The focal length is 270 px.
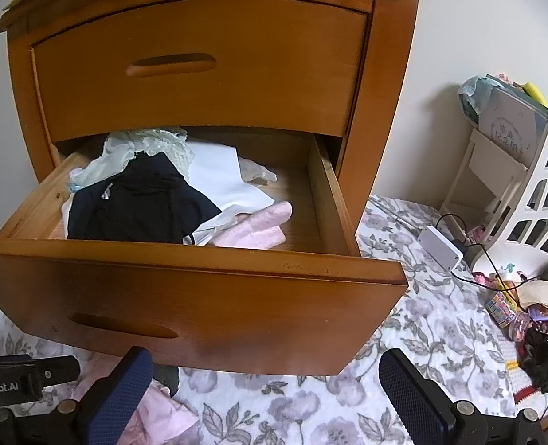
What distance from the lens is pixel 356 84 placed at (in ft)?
0.828

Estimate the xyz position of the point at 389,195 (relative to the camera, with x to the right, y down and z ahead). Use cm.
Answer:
(33.7, -8.8, 75.0)

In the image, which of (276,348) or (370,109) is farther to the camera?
(370,109)

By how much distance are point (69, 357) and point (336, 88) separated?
337mm

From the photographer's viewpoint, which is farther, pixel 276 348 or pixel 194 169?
pixel 194 169

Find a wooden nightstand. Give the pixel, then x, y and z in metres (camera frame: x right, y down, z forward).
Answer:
(387, 102), at (0.121, -0.133, 0.255)

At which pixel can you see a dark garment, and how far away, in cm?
(143, 209), 23.8 cm

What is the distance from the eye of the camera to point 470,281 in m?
0.514

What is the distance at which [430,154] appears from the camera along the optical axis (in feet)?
2.186

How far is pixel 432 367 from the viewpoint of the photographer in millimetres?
352

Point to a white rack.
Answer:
(542, 190)

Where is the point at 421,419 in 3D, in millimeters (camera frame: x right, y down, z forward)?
(52, 64, 64)

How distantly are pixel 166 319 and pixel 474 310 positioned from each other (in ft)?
1.956

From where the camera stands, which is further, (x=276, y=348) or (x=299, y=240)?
(x=299, y=240)

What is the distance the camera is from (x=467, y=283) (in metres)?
0.510

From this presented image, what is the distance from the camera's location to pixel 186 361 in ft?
0.687

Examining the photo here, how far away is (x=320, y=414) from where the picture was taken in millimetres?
293

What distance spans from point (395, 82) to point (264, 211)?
0.650 feet

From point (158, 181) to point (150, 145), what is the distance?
0.273 ft

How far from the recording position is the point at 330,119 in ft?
0.921
